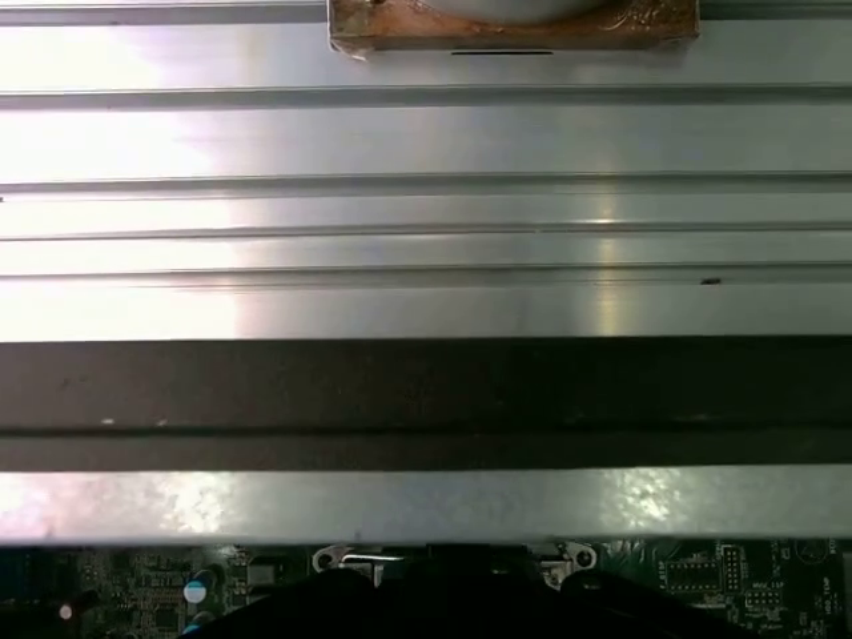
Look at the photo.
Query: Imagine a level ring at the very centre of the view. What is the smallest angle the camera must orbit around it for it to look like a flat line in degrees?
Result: 89
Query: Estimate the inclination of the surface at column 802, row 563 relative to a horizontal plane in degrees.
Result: 1
